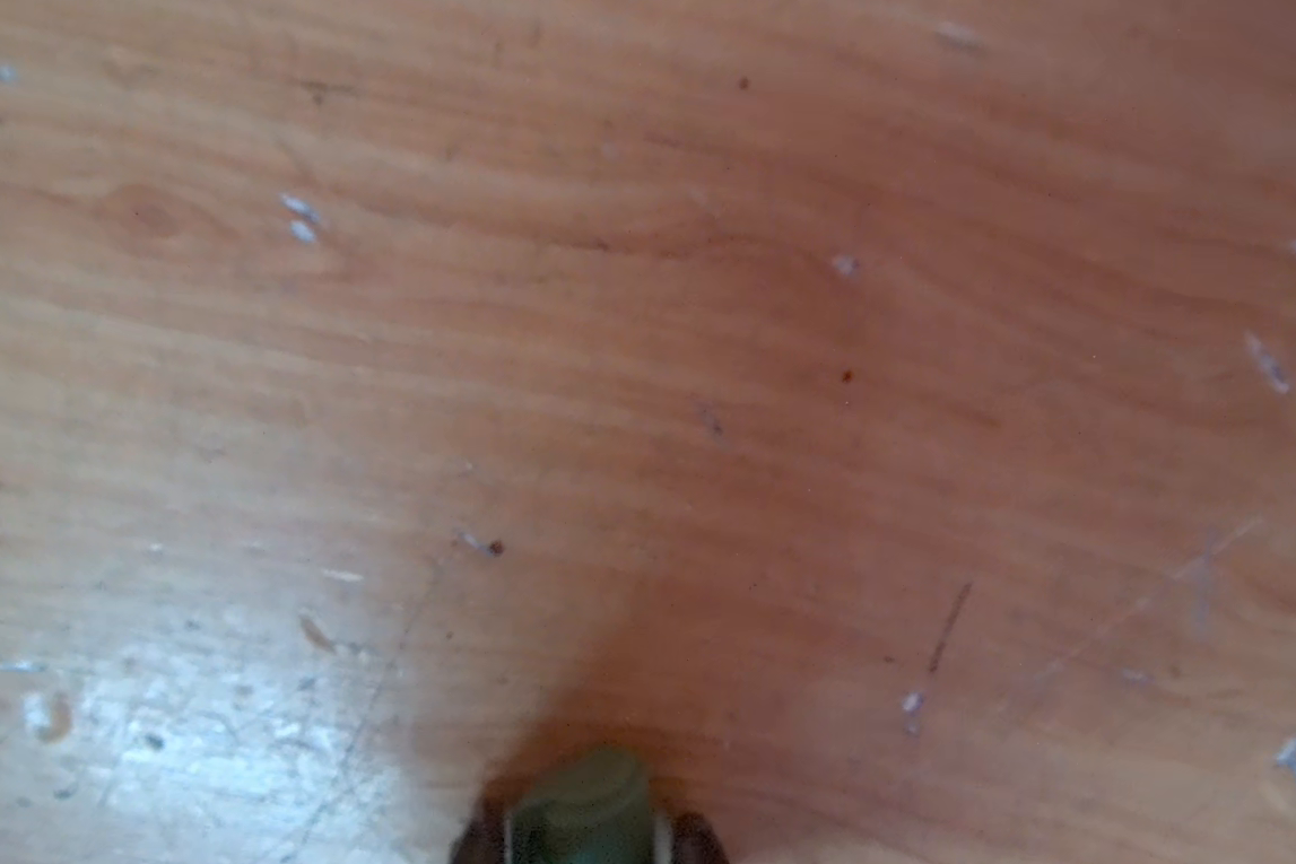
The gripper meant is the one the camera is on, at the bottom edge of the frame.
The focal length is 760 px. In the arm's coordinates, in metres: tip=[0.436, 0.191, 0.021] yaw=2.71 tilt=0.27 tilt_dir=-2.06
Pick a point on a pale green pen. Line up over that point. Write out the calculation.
Pale green pen: pixel (585, 820)
Spot straight below the gripper: (579, 858)
Gap right in the image ≈ 0.001 m
Gap up in the image ≈ 0.008 m
Image right, in the arm's axes = (cos(yaw), sin(yaw)) = (cos(2.71), sin(2.71)) = (-0.908, 0.418)
Image up, in the arm's axes = (-sin(yaw), cos(yaw)) = (-0.418, -0.908)
Move = gap right * image right + gap up * image up = 0.001 * (-0.908, 0.418) + 0.008 * (-0.418, -0.908) = (-0.004, -0.007) m
Goal = tip + move = (0.436, 0.191) + (-0.004, -0.007) = (0.432, 0.184) m
Distance to move = sqrt((-0.004)^2 + (-0.007)^2) = 0.008 m
Lined up already (within 0.02 m)? 0.008 < 0.02, so yes
